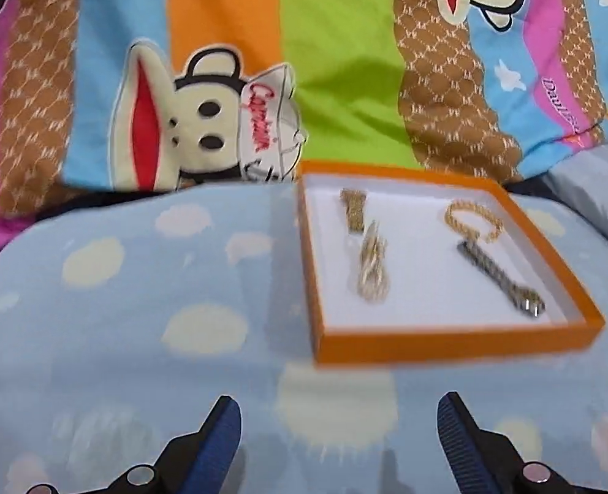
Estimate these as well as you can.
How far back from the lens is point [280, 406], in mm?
177 millimetres
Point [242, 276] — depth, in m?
0.251 metres
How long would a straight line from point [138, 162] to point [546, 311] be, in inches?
15.8 inches
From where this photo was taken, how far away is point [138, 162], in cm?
36.3 centimetres
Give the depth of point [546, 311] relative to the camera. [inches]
9.7 inches
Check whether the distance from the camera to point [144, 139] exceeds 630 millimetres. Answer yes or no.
no
